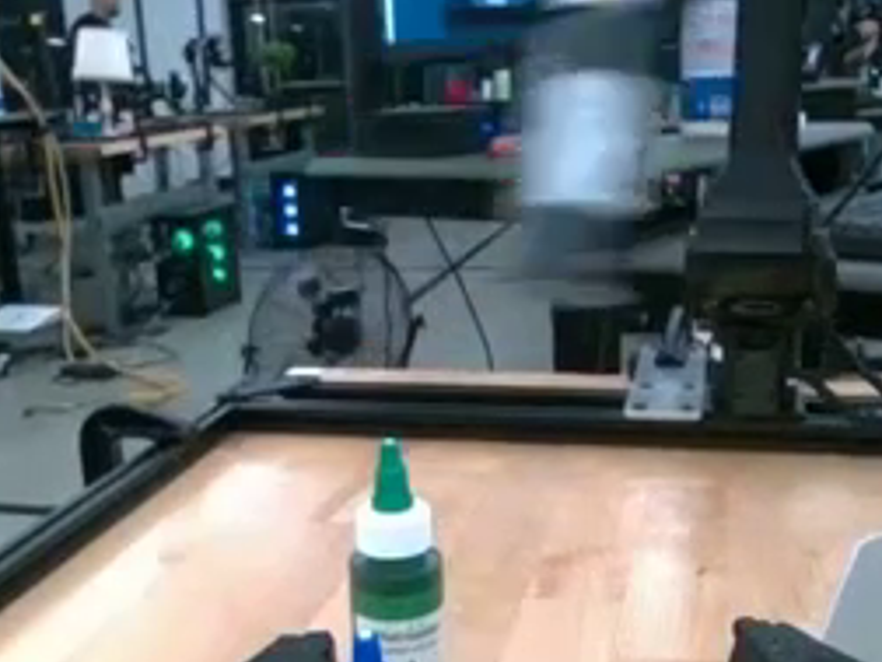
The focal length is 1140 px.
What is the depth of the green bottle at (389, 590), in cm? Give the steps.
Actual size ~ 3.3 cm
Opposite edges: (350, 593), (441, 588)
Size in pixels = sqrt((441 - 350)**2 + (593 - 588)**2) = 91 px
Depth = focal length * actual size / size in pixels = 1140 * 3.3 / 91 = 41.3 cm
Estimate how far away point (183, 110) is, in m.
4.923
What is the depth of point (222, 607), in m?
0.565
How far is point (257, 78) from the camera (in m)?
5.079
